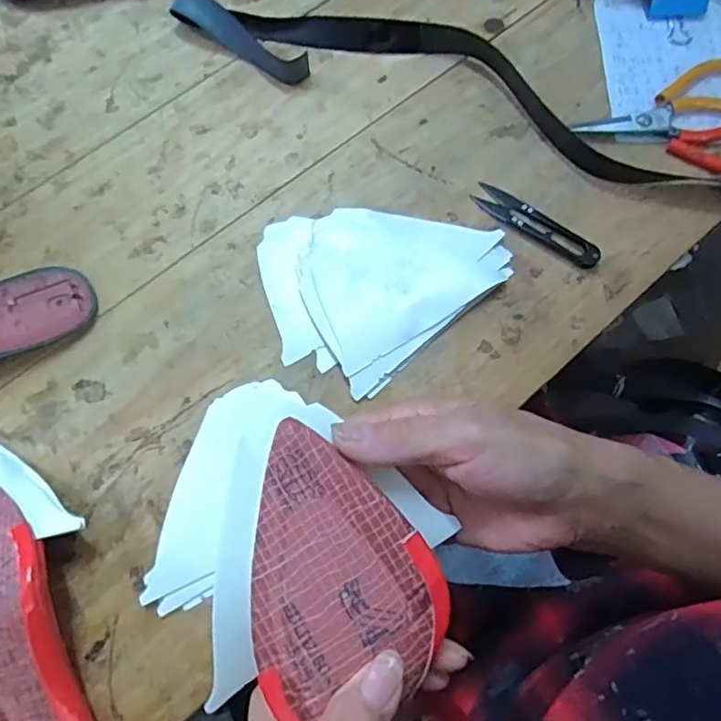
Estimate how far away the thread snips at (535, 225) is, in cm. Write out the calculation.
Endpoints: (472, 195), (595, 266)
Physical size ≈ 10.6 cm
Size in pixels = √((595 - 472)² + (266 - 195)²) = 142 px
Focal length ≈ 570 px
Distance = focal length · physical size / size in pixels = 570 · 10.6 / 142 = 42.5 cm
